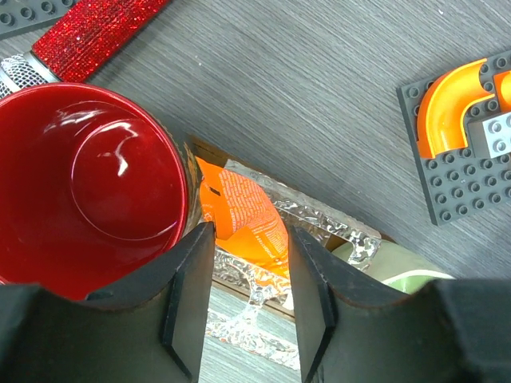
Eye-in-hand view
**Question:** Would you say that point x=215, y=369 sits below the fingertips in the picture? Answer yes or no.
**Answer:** Yes.

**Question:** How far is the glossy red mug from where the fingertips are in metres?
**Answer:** 0.165 m.

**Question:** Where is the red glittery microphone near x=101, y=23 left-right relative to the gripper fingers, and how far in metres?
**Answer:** Left by 0.105 m.

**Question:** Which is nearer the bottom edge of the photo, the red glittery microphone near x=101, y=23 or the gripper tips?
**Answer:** The gripper tips.

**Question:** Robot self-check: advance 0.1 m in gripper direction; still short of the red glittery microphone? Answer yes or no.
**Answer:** Yes.

